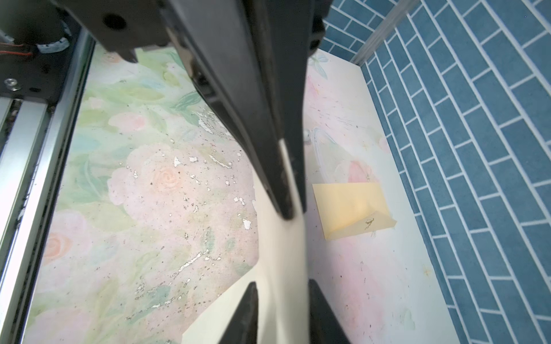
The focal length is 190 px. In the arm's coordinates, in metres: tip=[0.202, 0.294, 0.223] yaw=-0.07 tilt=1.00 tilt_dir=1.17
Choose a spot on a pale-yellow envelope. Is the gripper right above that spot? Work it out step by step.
Pale-yellow envelope: at (353, 208)
Where the gripper would land: (208, 284)
Gap right in the image ≈ 0.293 m
Gap up in the image ≈ 0.143 m
Image right, in the arm's axes = (cos(yaw), sin(yaw)) = (cos(-0.07), sin(-0.07)) = (0.998, -0.070)
Image up, in the arm's axes = (-sin(yaw), cos(yaw)) = (0.070, 0.998)
Move = gap right · image right + gap up · image up = 0.293 · (0.998, -0.070) + 0.143 · (0.070, 0.998) = (0.302, 0.122) m
Target = tip + move = (0.202, 0.294) + (0.302, 0.122) = (0.504, 0.416) m
Distance to move = √(0.302² + 0.122²) = 0.326 m
Lined up (within 0.02 m)? 0.326 ≥ 0.02, so no
